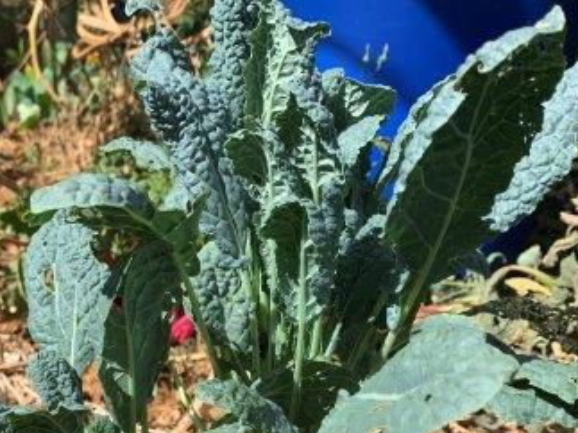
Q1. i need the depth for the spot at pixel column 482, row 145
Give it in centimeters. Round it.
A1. 117 centimeters

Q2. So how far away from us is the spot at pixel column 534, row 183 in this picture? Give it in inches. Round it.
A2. 50 inches

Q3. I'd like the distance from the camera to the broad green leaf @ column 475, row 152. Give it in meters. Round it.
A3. 1.17 meters

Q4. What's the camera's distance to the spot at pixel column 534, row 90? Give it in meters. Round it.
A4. 1.13 meters

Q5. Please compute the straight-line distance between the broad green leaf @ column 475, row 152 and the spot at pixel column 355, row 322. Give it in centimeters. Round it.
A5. 20 centimeters

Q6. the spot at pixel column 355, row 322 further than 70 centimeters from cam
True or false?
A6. True

